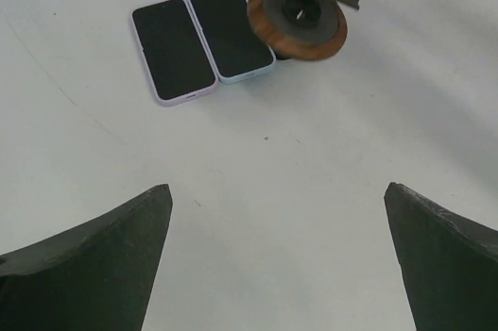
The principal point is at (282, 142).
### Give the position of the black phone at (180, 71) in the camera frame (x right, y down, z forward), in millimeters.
-122, -87, 447

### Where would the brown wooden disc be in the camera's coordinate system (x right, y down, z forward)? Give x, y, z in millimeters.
-2, -86, 312

